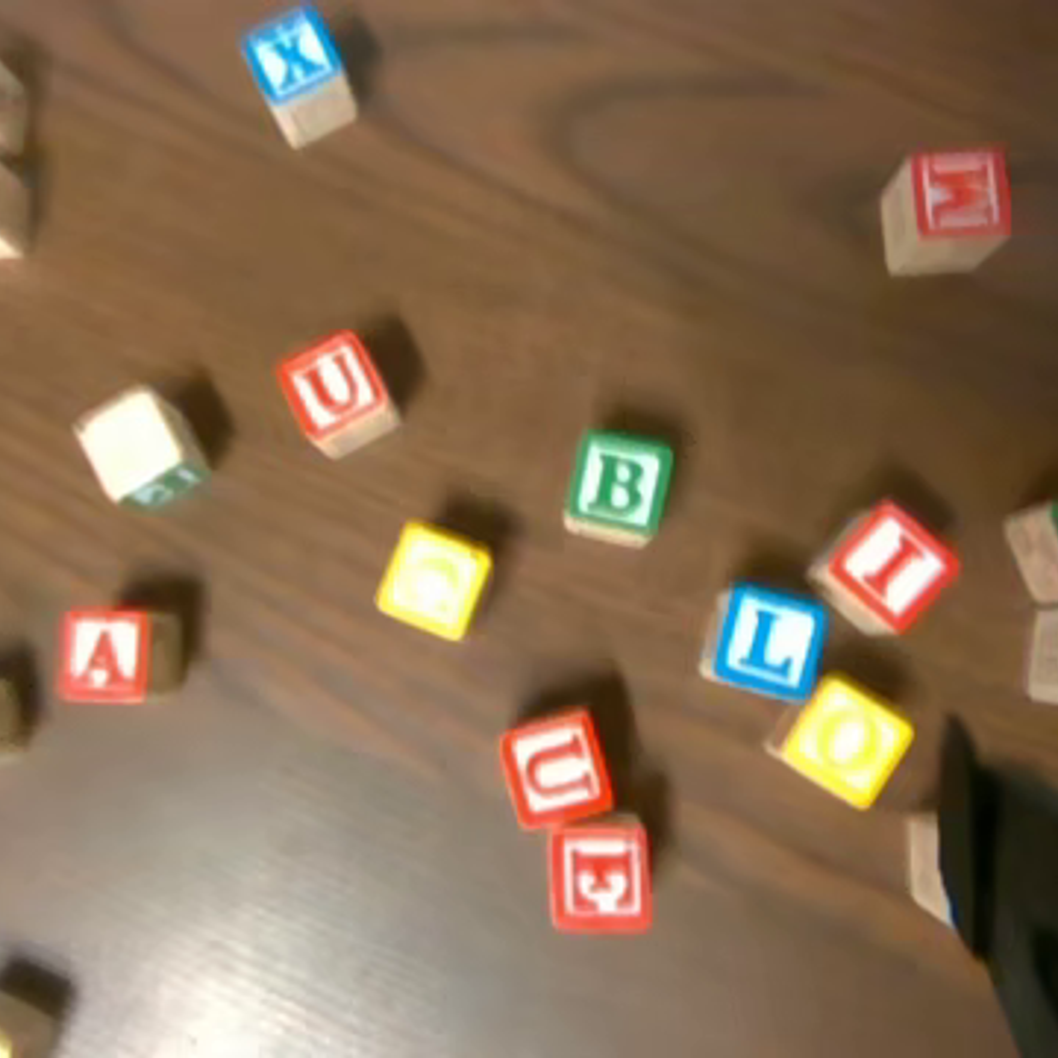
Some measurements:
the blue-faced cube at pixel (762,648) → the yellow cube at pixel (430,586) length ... 10.6 centimetres
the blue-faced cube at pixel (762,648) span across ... 3.3 centimetres
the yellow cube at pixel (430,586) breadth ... 3.0 centimetres
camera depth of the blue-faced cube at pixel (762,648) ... 29.7 centimetres
